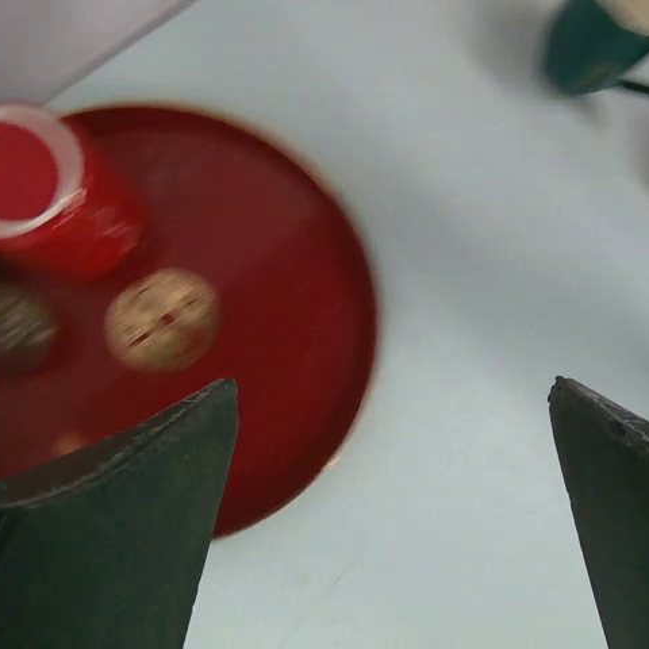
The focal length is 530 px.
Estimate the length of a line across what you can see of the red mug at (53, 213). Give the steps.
Actual span ≈ 9.6 cm
Edge pixels: (53, 114), (53, 275)
Span in pixels = 275 − 114 = 161 px
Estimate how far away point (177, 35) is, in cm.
39.4
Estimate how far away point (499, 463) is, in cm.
41.3
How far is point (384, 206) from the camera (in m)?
0.414
